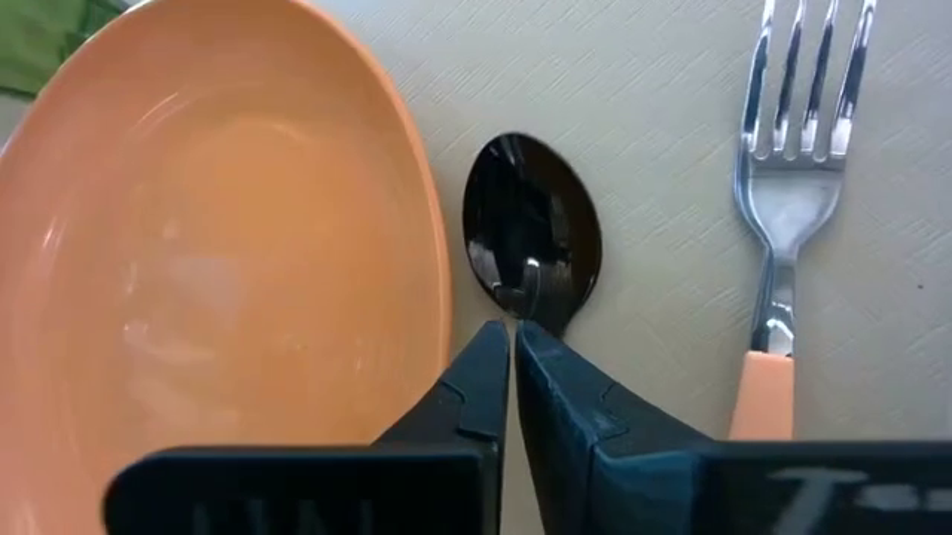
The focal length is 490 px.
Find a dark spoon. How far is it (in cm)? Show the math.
Position in the image: (530, 237)
Edge pixels: (495, 302), (564, 162)
Size in the image = √((564 − 495)² + (302 − 162)²) = 156 px
Actual size ≈ 4.6 cm
Distance from the camera = focal length × actual size ÷ size in the image = 490 × 4.6 ÷ 156 = 14.4 cm
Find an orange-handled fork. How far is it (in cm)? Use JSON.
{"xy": [786, 164], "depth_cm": 12.7}
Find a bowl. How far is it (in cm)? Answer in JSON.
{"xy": [268, 253], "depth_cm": 18.4}
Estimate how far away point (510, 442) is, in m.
0.147
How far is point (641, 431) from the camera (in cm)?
6.2
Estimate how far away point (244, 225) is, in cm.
19.1
